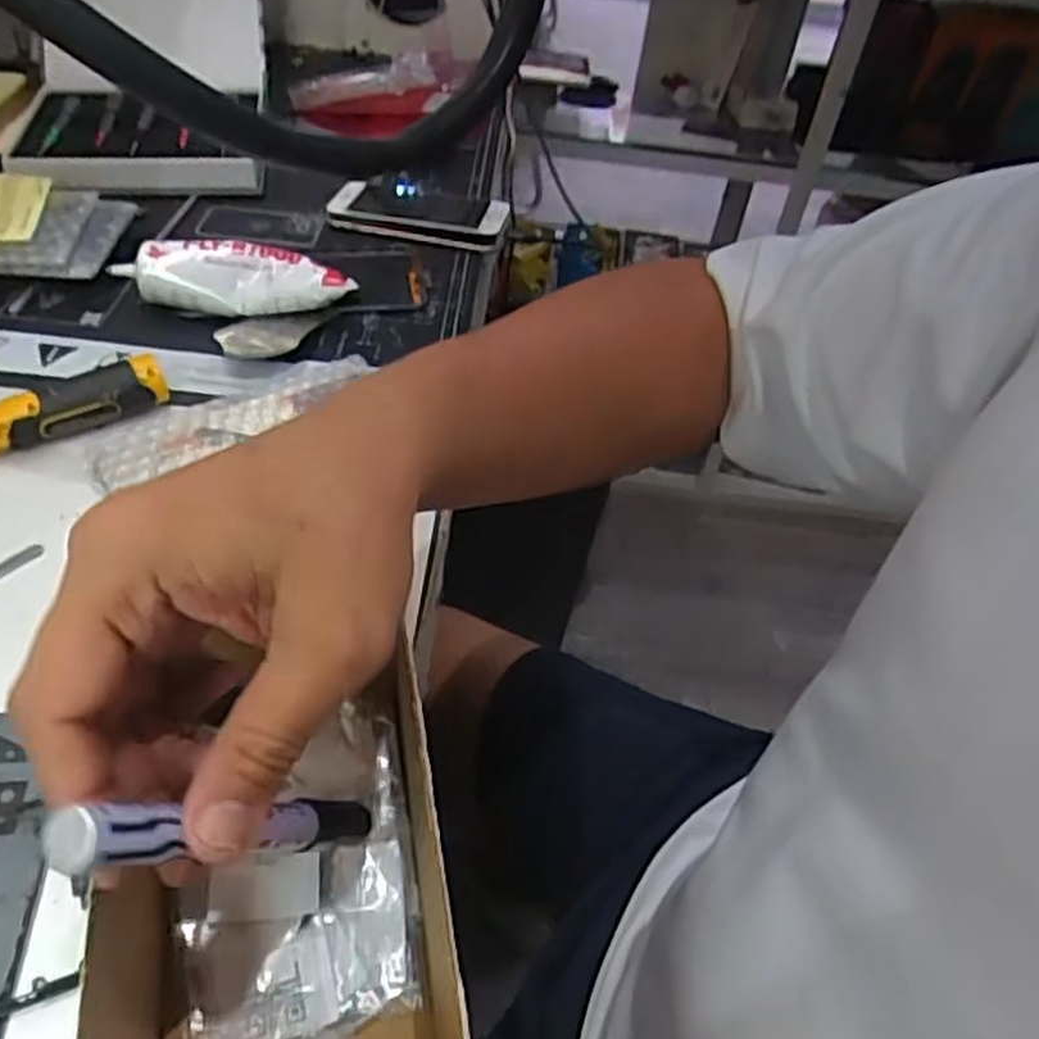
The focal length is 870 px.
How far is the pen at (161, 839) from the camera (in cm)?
25.7
